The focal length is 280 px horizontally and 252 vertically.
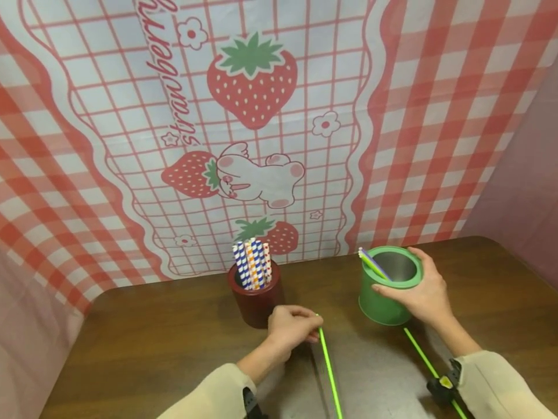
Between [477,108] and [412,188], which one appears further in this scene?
[412,188]

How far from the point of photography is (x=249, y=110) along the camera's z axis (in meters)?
0.416

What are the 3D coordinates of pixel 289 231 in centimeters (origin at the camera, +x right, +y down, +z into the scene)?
(2.2, 5.4, 63.4)

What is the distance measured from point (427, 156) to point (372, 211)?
157 mm

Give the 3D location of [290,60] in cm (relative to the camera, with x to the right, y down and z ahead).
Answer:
(1.5, -22.1, 38.1)

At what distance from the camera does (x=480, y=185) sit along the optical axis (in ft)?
2.084

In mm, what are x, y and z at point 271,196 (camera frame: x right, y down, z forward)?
(-16, -29, 546)

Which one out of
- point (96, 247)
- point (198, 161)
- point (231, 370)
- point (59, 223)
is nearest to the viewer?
point (231, 370)

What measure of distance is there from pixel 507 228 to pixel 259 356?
2.046 feet

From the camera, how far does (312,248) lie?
693mm

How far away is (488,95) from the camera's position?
0.497 meters

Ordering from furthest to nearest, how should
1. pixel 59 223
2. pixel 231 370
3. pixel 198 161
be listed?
pixel 59 223
pixel 198 161
pixel 231 370

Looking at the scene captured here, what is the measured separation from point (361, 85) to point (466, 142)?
0.864 ft

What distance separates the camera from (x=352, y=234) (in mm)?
677

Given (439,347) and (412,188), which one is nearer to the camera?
(439,347)

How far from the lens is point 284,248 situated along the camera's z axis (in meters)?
0.675

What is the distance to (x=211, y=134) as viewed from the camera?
0.438m

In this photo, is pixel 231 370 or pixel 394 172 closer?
pixel 231 370

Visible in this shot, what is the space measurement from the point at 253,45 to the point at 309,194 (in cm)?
29.7

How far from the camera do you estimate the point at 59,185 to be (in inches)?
18.24

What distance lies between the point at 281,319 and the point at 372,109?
402 mm

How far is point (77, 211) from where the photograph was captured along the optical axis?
0.516 meters

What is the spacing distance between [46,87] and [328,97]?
39.5 centimetres
